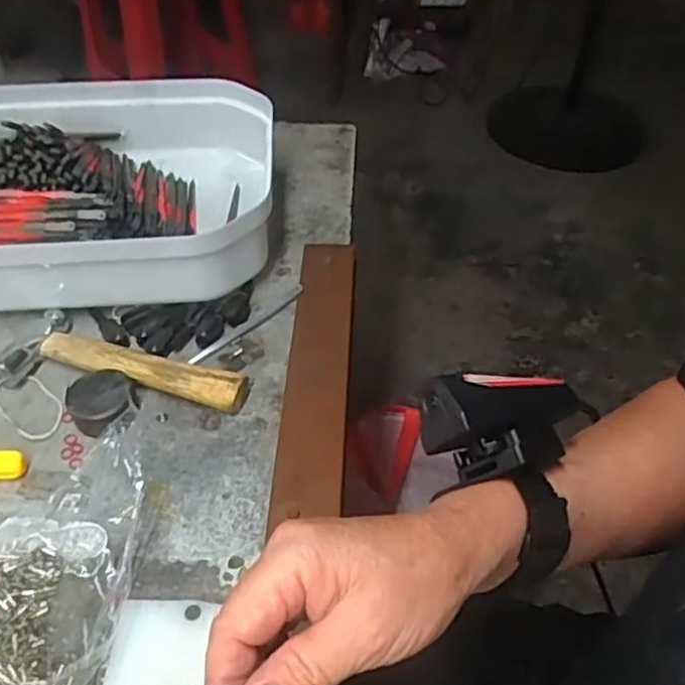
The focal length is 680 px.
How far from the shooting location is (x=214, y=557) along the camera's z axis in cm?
35.1

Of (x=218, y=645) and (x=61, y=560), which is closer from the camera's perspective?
(x=218, y=645)

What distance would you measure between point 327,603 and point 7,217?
36.4 cm

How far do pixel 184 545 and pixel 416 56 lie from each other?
7.757ft

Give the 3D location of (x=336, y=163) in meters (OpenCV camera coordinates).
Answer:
(-0.005, -0.162, 0.628)

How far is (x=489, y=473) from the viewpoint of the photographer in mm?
291

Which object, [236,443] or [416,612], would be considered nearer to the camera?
[416,612]

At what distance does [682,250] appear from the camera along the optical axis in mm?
1648

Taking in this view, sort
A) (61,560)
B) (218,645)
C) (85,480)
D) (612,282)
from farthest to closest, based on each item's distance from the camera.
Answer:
(612,282)
(85,480)
(61,560)
(218,645)

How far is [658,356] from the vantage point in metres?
1.381

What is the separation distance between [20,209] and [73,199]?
0.035 m

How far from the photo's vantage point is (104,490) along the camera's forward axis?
37.8 cm

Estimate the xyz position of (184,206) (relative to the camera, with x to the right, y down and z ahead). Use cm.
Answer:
(-13.1, -11.3, 57.5)

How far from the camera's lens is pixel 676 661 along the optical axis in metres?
0.226

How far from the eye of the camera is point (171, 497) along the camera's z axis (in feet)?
1.236

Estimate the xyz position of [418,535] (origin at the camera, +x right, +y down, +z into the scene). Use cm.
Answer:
(2.9, 7.3, 25.7)

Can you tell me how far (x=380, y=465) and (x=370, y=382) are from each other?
0.944ft

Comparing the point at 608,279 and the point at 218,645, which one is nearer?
the point at 218,645

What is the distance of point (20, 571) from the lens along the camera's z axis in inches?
13.27

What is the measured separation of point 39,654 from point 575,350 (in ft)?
4.121

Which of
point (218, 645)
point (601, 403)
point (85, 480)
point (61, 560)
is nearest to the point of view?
point (218, 645)

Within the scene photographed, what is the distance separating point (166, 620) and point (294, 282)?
0.260 metres

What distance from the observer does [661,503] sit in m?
0.316
